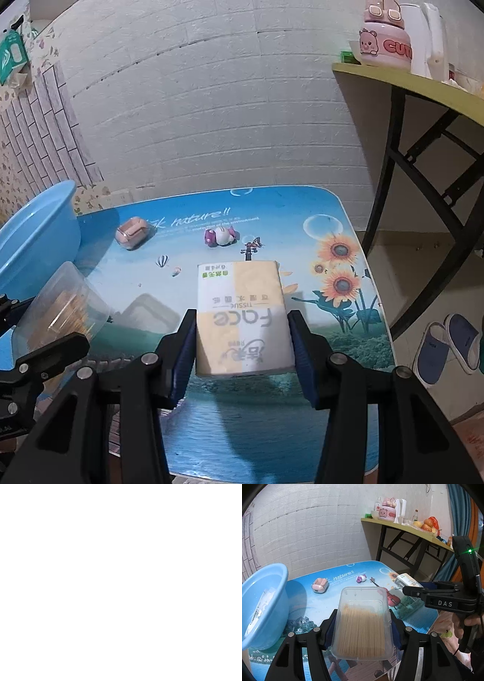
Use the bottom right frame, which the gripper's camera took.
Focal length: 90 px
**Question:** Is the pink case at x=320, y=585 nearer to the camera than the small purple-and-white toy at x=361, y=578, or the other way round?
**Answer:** the pink case

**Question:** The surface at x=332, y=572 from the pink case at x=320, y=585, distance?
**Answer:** 11 centimetres

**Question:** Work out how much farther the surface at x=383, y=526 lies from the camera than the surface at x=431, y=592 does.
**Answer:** 52 centimetres

